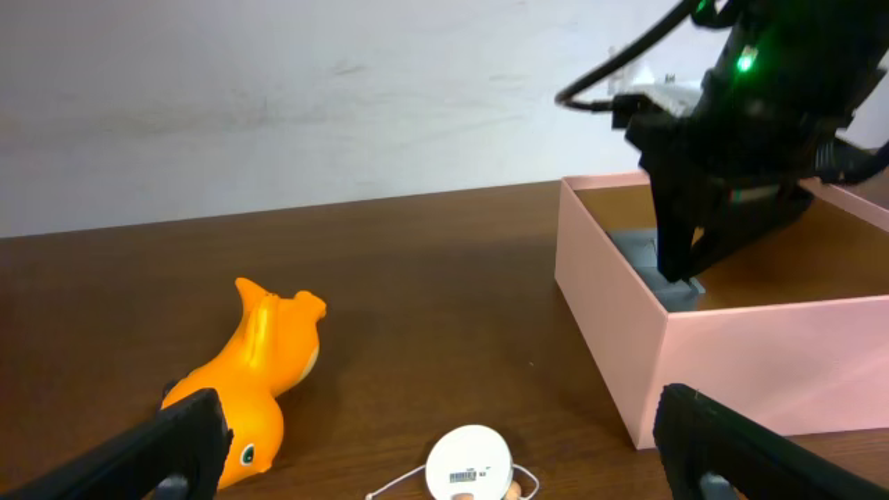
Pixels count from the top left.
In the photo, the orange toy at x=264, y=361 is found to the left of the gripper.
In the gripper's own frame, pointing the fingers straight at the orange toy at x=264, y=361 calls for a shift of 112 millimetres left and 111 millimetres down.
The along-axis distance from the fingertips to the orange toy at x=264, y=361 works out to 148 millimetres.
